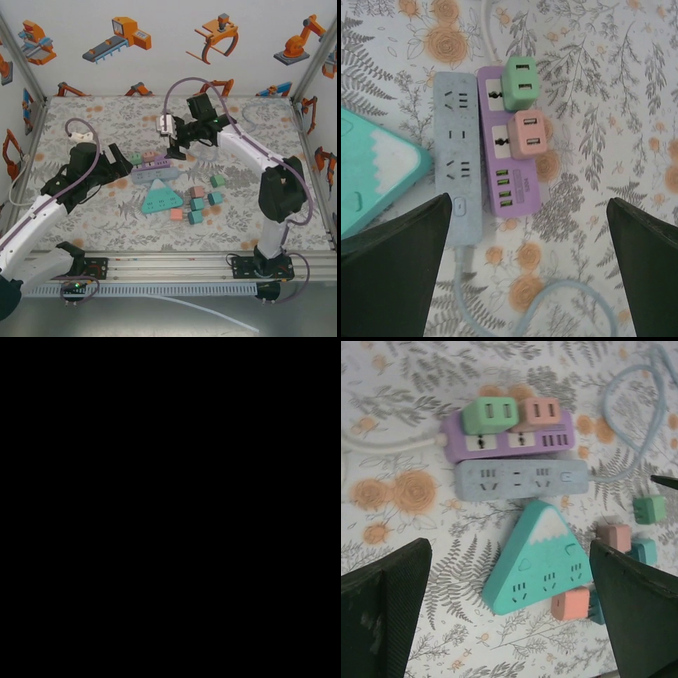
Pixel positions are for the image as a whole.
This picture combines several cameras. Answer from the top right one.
how far is it the purple power strip at (510, 176) to the spot at pixel (478, 152)
Measure in meters. Answer: Around 0.041 m.
How far into the scene is the green plug at (520, 83), counting from the camera (meters)? Answer: 0.248 m.
Depth estimate for the purple power strip at (510, 176), please. Measure in meters. Answer: That's 0.285 m.
How do the pink plug at (528, 134) and the spot at pixel (346, 91) compare, which is closer to the camera? Answer: That would be the pink plug at (528, 134).
Estimate the distance that separates the green plug at (520, 83) and the spot at pixel (346, 91). Measure in meters. Answer: roughly 0.178 m
Q: distance between the spot at pixel (569, 21) and the pink plug at (528, 134) (meters)? Answer: I get 0.202 m.
Estimate the distance that separates the spot at pixel (520, 75) and the spot at pixel (493, 240). Measure in meters. Answer: approx 0.175 m
Camera distance of the spot at pixel (555, 305) (meters)? Answer: About 0.313 m from the camera.
